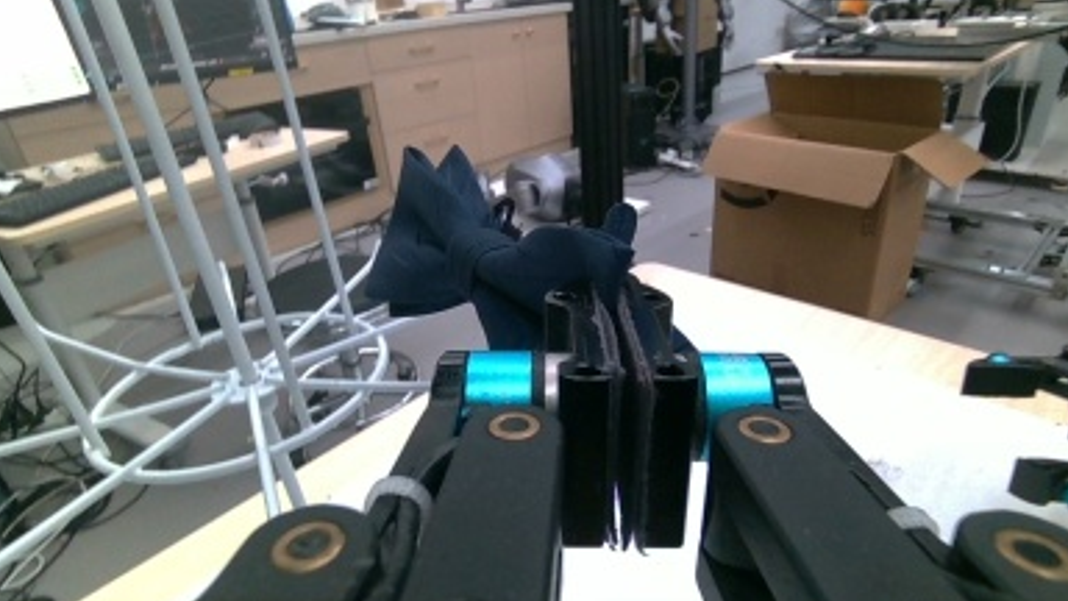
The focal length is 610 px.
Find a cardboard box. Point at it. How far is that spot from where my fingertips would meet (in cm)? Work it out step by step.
Where the fingertips would meet: at (596, 343), depth ≈ 11.4 cm
Cardboard box: at (821, 168), depth ≈ 157.0 cm
Forward = object depth - fingertip depth = 157.0 - 11.4 = 145.6 cm
Right of the fingertips ≈ 71.2 cm
Down from the fingertips ≈ -36.0 cm
Distance = √(forward² + right² + down²) = √(145.6² + 71.2² + (-36.0)²) = 166.0 cm
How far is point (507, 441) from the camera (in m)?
0.069
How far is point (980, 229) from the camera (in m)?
2.321
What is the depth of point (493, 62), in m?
3.086
